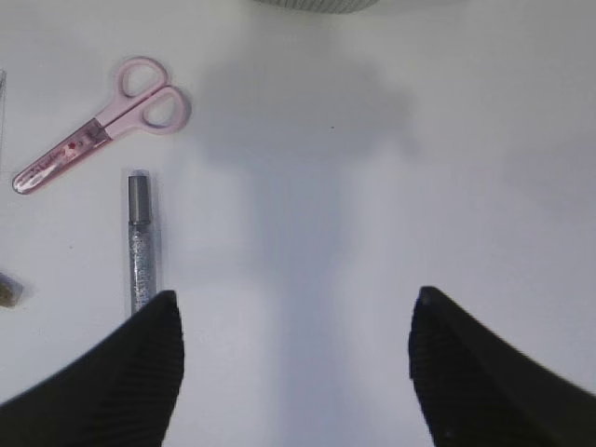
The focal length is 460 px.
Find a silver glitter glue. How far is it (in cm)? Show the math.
Location: (139, 243)
Edge pixels: (129, 242), (156, 241)
Apparent size = √((156 - 129)² + (242 - 241)²) = 27 px
Real size ≈ 1.7 cm
Depth = focal length · real size / apparent size = 460 · 1.7 / 27 = 29.0 cm
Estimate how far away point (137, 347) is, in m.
0.09
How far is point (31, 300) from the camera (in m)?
0.30
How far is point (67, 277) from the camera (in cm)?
30.7
